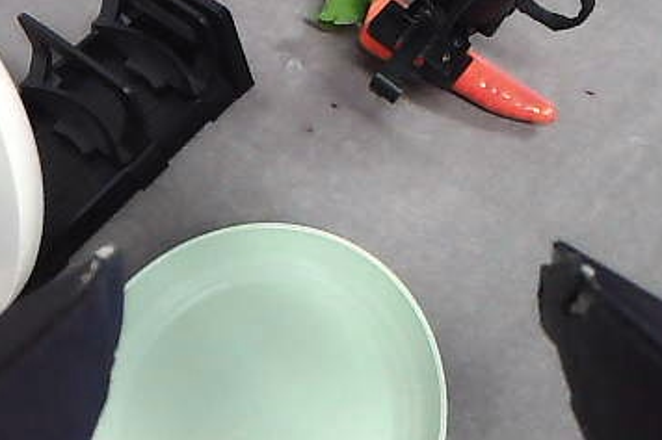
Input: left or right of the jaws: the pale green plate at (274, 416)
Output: left
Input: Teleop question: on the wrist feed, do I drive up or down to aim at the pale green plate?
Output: down
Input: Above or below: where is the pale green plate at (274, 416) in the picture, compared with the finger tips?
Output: below
